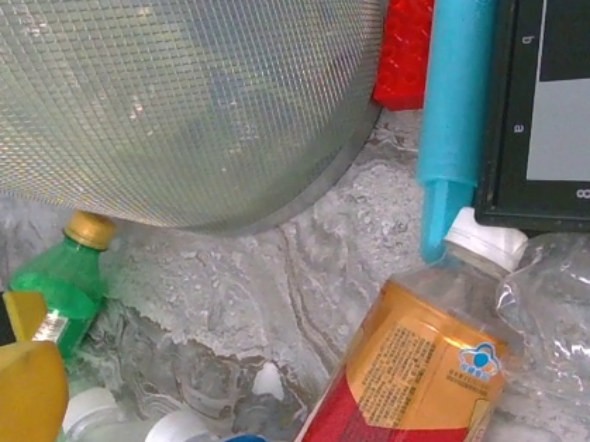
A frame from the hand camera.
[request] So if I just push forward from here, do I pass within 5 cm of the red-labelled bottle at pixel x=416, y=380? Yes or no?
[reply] no
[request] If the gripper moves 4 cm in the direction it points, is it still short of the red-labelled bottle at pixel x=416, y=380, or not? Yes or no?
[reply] yes
